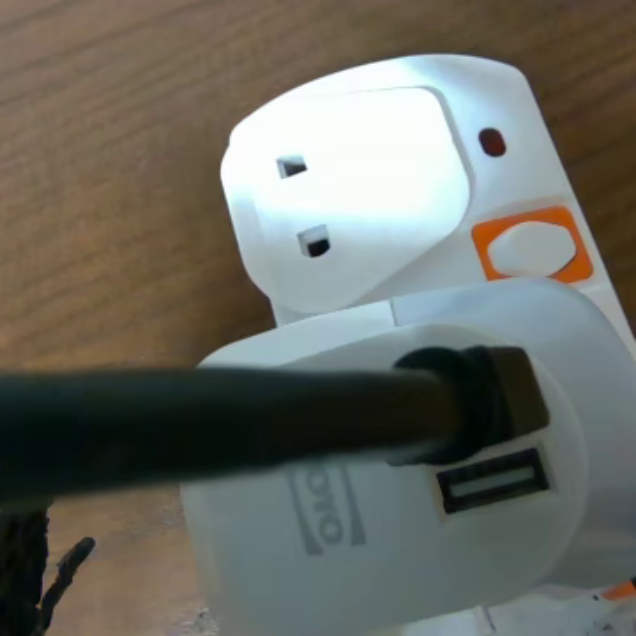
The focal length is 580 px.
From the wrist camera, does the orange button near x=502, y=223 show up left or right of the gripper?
Right

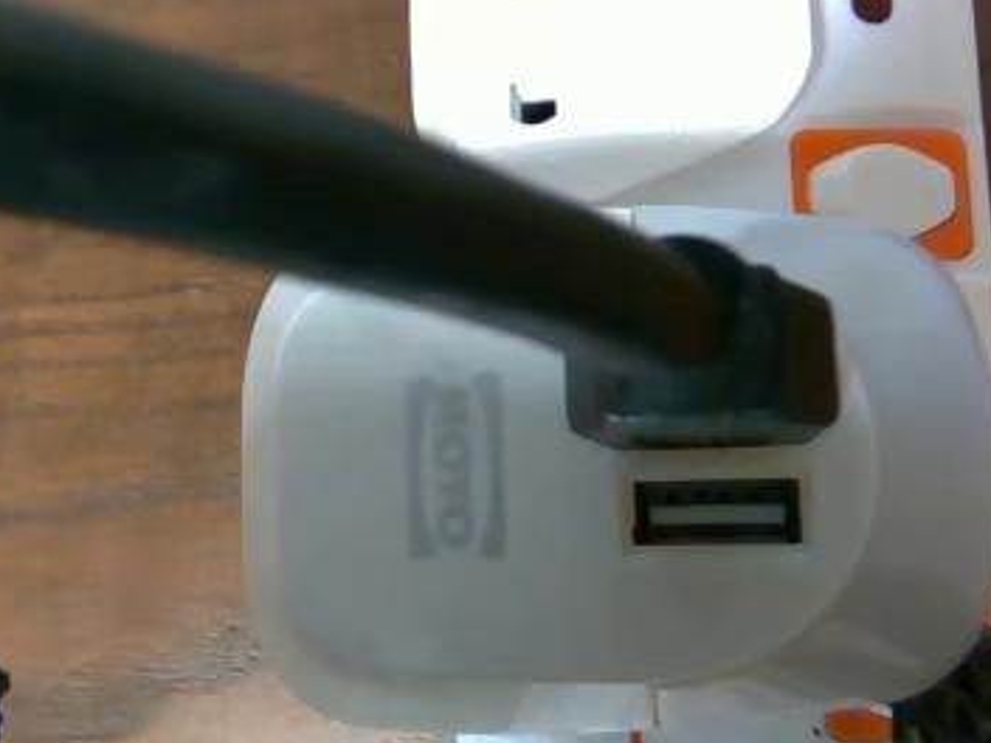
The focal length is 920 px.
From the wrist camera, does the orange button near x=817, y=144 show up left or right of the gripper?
Right

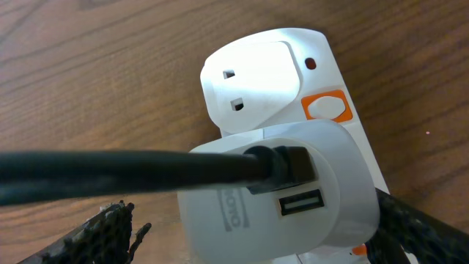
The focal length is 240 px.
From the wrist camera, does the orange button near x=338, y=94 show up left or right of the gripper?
Right

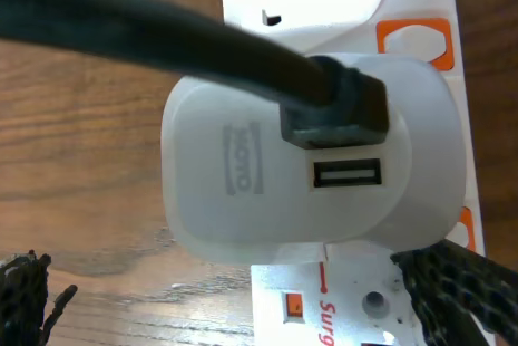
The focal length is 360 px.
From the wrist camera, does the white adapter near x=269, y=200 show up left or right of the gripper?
Right

